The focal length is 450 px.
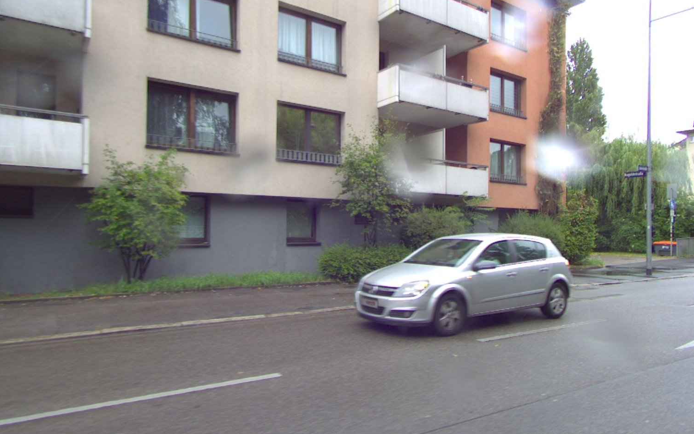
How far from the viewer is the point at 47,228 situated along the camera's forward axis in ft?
33.0

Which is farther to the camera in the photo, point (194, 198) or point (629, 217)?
point (629, 217)

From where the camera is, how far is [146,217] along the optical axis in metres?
9.74

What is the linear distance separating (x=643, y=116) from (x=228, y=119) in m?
14.5

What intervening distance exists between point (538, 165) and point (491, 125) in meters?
3.33

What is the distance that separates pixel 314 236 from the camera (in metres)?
14.3

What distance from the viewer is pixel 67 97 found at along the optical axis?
10.8 metres

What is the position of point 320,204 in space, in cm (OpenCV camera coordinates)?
(-83, -36, 1422)

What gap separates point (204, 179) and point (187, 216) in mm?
1237

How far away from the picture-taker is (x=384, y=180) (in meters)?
12.7

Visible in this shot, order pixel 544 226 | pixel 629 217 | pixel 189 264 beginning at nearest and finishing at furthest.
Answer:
pixel 189 264 < pixel 544 226 < pixel 629 217

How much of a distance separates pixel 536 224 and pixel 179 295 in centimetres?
1291

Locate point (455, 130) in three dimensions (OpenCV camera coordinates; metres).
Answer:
(4.21, -3.23, 17.86)

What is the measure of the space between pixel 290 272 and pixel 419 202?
21.7 feet

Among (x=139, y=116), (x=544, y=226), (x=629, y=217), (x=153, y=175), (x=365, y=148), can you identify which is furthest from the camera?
(x=629, y=217)

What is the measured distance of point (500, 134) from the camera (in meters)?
18.8

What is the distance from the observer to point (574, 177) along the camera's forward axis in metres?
30.3

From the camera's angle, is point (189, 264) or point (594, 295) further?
point (189, 264)

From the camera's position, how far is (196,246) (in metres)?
12.0

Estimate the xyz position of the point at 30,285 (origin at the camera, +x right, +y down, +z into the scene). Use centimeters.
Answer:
(-700, 146, 985)

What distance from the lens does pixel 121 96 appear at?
10.6 meters

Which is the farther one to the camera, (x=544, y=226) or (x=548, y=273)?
(x=544, y=226)

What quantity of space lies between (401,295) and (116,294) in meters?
6.29
